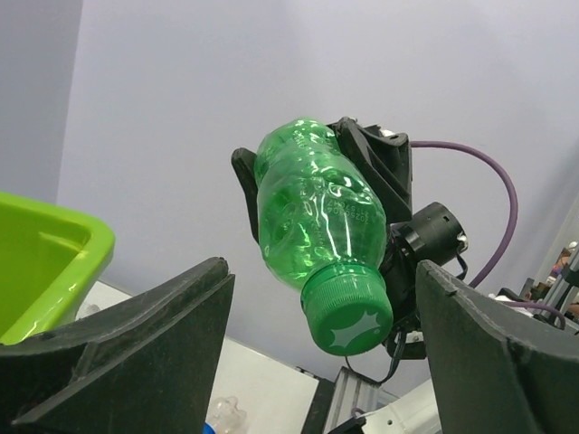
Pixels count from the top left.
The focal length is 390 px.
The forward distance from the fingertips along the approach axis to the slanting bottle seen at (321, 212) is 22 mm.
